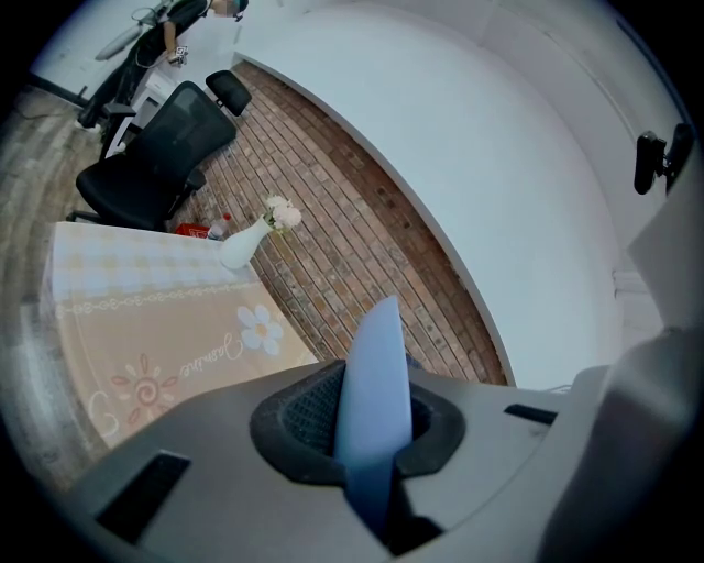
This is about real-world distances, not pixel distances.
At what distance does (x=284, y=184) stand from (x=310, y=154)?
0.217m

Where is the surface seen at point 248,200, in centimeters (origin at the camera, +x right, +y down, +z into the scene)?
(-58.6, -45.0, 79.3)

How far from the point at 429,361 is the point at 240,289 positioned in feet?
2.961

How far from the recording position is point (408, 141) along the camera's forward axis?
568 millimetres

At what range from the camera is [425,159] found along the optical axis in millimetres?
569

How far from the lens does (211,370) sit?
265 millimetres

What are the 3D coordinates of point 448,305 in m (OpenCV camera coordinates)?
(0.468, 0.121, 0.740)

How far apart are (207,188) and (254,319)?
105.5 centimetres

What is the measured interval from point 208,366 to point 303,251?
614 millimetres

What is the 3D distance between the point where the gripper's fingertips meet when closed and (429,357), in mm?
829

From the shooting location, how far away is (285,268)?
79.0 cm

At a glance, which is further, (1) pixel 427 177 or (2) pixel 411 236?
(2) pixel 411 236

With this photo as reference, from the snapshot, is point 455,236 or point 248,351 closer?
point 248,351

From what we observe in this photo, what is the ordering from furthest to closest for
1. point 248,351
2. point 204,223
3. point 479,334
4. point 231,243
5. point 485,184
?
1. point 204,223
2. point 479,334
3. point 485,184
4. point 231,243
5. point 248,351

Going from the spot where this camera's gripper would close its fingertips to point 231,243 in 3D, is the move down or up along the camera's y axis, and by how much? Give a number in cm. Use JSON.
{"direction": "up", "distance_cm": 17.6}

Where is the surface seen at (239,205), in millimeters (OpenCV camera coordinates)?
(-648, -435, 799)

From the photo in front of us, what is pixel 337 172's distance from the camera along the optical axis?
750 millimetres

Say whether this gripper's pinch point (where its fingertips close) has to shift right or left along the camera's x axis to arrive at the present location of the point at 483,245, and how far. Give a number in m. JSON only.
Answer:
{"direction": "right", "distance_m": 0.529}

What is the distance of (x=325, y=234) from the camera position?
30.23 inches

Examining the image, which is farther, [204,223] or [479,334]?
[204,223]

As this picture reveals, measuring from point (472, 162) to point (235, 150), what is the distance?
4.464 feet

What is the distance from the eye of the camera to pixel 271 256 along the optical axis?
79.4 cm

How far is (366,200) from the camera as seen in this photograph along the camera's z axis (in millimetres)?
747

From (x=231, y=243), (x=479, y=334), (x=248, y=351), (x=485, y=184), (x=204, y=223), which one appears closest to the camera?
(x=248, y=351)

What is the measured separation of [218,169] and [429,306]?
5.032 feet

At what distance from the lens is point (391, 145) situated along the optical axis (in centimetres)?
57.7

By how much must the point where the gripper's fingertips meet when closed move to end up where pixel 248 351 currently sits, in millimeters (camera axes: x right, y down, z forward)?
(-288, 138, 274)
